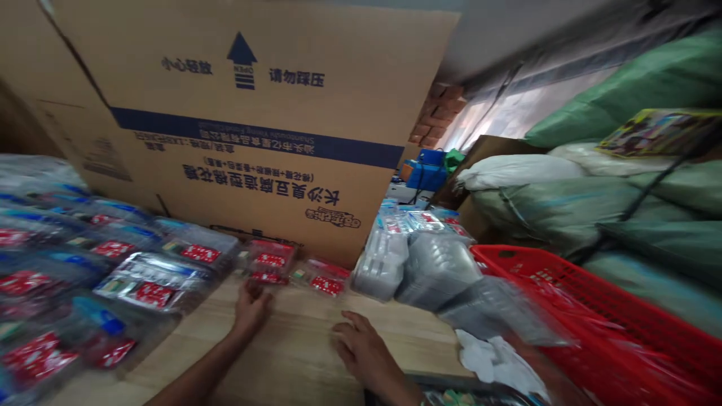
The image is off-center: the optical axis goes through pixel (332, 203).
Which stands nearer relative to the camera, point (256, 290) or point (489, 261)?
point (256, 290)

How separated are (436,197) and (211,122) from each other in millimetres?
1723

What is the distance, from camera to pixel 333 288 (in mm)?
446

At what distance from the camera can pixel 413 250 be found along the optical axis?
51.5 cm

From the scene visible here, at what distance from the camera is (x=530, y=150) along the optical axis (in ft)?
3.446

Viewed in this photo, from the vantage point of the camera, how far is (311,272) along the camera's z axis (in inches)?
19.65

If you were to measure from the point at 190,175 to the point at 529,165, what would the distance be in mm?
1476

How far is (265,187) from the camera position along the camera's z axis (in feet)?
1.465

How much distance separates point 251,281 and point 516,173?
4.517ft

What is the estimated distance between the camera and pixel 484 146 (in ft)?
3.679

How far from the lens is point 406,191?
1.663 metres

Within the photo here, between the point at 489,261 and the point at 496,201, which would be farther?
the point at 496,201

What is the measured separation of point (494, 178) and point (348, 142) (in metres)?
1.118

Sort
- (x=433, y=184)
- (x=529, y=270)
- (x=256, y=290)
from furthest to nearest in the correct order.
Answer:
1. (x=433, y=184)
2. (x=529, y=270)
3. (x=256, y=290)

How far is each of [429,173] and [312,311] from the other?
1.607m

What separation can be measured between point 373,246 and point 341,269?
12.9 centimetres

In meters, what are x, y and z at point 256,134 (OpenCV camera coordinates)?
(-0.156, -0.189, 0.367)

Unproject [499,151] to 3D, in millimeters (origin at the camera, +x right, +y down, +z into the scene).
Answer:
(1041, -440, 1119)

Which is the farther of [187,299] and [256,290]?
[256,290]

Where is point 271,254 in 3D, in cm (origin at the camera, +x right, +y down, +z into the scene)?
(-17.5, 18.8, 50.6)

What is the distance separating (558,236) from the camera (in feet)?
2.218

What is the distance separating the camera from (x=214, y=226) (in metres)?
0.588

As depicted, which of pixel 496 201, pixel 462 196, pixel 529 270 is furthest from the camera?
pixel 462 196
